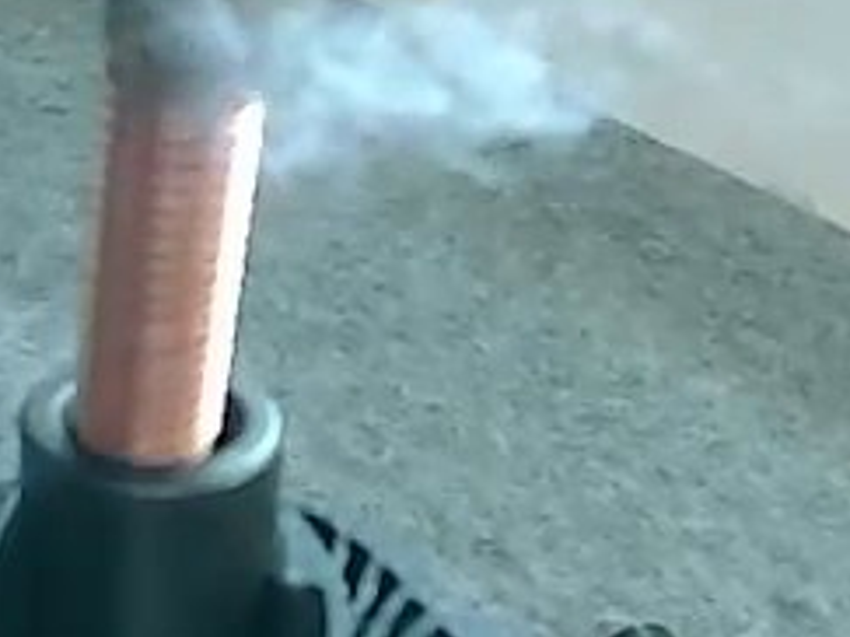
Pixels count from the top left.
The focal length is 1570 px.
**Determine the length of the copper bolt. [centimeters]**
2.5 cm.

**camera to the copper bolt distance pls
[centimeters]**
9.9 cm.

